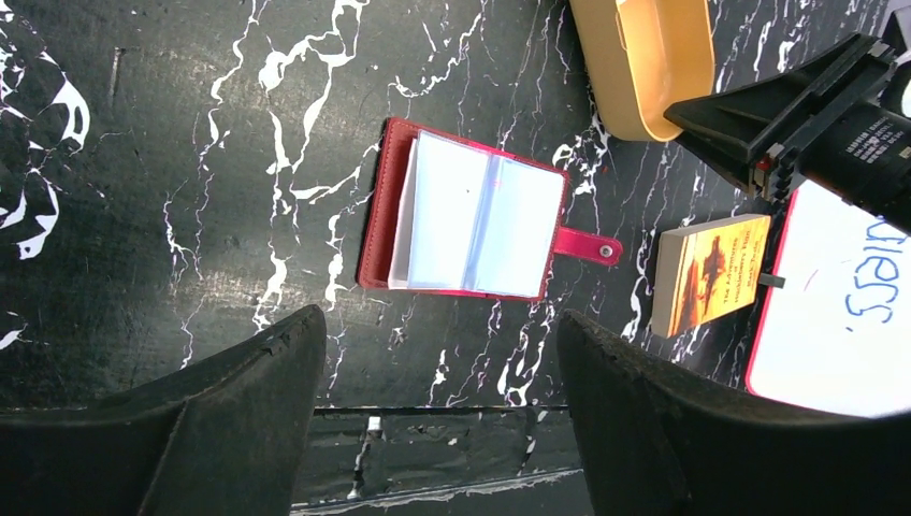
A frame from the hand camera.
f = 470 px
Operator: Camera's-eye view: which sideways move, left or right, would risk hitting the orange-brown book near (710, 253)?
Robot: right
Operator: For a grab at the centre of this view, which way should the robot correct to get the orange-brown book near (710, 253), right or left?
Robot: right
